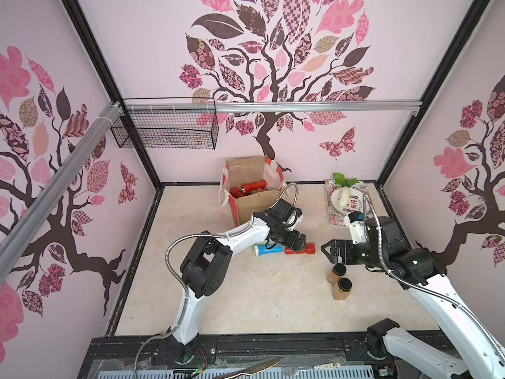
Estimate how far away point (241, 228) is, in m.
0.621
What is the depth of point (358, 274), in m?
0.927
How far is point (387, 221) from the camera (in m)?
0.538
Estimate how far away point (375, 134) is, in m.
1.095
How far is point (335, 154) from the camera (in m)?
1.180
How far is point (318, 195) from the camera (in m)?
1.182
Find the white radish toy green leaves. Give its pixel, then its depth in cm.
(346, 183), 119.1 cm
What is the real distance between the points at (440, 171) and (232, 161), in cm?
80.5
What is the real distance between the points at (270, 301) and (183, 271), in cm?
41.8
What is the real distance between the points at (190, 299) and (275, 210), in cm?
36.1
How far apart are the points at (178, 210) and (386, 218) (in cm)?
90.5
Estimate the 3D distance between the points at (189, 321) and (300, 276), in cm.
46.6
